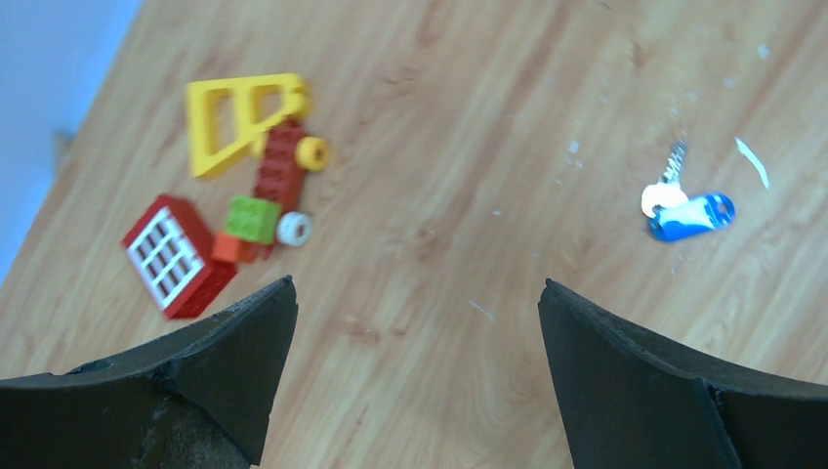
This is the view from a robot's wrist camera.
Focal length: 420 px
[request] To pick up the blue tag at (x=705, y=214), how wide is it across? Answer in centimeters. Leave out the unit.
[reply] 2.1
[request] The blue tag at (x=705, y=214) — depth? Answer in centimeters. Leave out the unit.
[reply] 25.8
